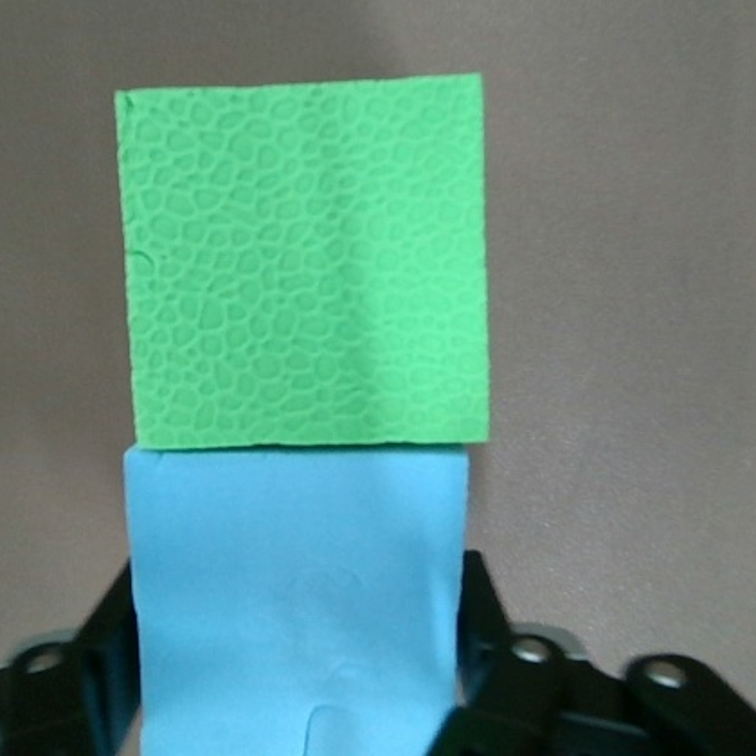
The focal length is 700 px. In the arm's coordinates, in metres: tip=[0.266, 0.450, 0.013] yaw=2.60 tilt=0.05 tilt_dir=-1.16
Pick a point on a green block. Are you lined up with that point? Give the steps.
Green block: pixel (305, 216)
Going straight down, the gripper lands at: (306, 580)
Gap right in the picture ≈ 0.006 m
Gap up in the picture ≈ 0.082 m
Picture right, in the arm's axes = (cos(yaw), sin(yaw)) = (cos(2.60), sin(2.60)) = (-0.857, 0.516)
Picture up, in the arm's axes = (-sin(yaw), cos(yaw)) = (-0.516, -0.857)
Move = gap right · picture right + gap up · picture up = 0.006 · (-0.857, 0.516) + 0.082 · (-0.516, -0.857) = (-0.047, -0.067) m
Target = tip + move = (0.266, 0.450) + (-0.047, -0.067) = (0.219, 0.383) m
Distance to move = √((-0.047)² + (-0.067)²) = 0.082 m
Lined up (within 0.02 m)? 0.082 ≥ 0.02, so no
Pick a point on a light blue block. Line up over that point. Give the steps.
Light blue block: pixel (297, 571)
Going straight down, the gripper lands at: (306, 580)
Gap right in the picture ≈ 0.003 m
Gap up in the picture ≈ 0.022 m
Picture right, in the arm's axes = (cos(yaw), sin(yaw)) = (cos(2.60), sin(2.60)) = (-0.857, 0.516)
Picture up, in the arm's axes = (-sin(yaw), cos(yaw)) = (-0.516, -0.857)
Move = gap right · picture right + gap up · picture up = 0.003 · (-0.857, 0.516) + 0.022 · (-0.516, -0.857) = (-0.014, -0.017) m
Target = tip + move = (0.266, 0.450) + (-0.014, -0.017) = (0.252, 0.433) m
Distance to move = √((-0.014)² + (-0.017)²) = 0.022 m
Lined up to begin with (within 0.02 m)? 0.022 ≥ 0.02, so no
